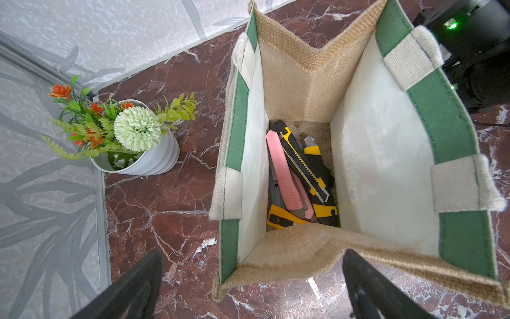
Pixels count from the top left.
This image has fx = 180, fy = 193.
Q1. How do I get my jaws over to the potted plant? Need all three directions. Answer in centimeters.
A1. 19.0 left / 0.1 up / 18.0 forward

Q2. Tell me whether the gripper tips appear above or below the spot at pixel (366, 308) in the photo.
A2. above

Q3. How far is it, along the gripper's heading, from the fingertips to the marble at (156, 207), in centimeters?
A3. 24.3

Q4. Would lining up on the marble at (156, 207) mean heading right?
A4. no

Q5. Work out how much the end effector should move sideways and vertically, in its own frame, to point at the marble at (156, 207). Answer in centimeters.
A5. 21.4 left / 18.1 down

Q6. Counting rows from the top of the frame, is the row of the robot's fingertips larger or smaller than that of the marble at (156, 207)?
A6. larger

